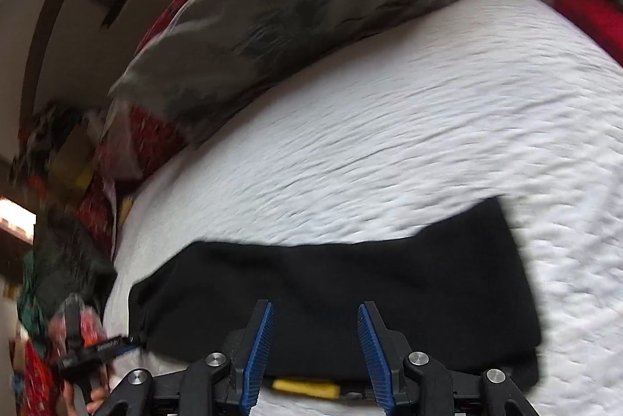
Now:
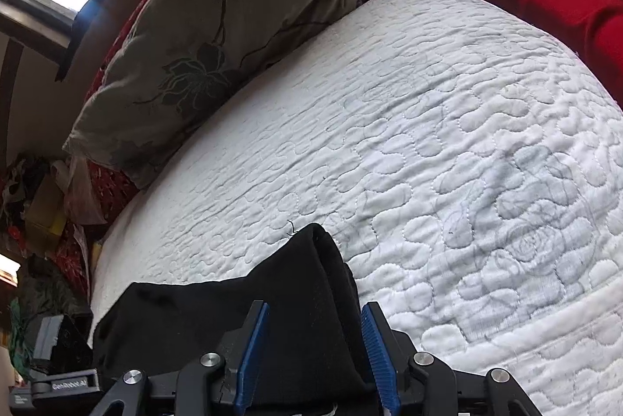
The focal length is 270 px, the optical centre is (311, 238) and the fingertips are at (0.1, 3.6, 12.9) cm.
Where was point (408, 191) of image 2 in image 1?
[554, 182]
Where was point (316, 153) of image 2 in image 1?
[459, 130]
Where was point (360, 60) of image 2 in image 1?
[485, 55]
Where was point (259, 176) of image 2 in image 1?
[388, 140]
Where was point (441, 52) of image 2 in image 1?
[560, 70]
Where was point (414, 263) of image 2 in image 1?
[561, 242]
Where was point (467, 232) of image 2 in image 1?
[596, 223]
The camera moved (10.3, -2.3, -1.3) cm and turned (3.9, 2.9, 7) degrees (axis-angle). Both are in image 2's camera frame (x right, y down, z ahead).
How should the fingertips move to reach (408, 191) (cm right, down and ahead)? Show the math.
Match in image 1: (554, 182)
Lens distortion: too large to triangulate
Depth ≈ 15.6 cm
Right of the camera ≈ 5.9 cm
Down from the camera ≈ -2.8 cm
Offset = (right, down, depth) - fingertips = (5.9, -2.8, 15.6) - (0.1, 3.6, 12.9) = (5.8, -6.4, 2.7) cm
Between the fingers? no
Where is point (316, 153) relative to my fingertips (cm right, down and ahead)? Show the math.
Match in image 1: (459, 130)
Lens distortion: too large to triangulate
Depth ≈ 21.9 cm
Right of the camera ≈ 0.4 cm
Down from the camera ≈ -7.1 cm
Offset = (right, down, depth) - fingertips = (0.4, -7.1, 21.9) - (0.1, 3.6, 12.9) = (0.3, -10.7, 9.0) cm
Between the fingers? no
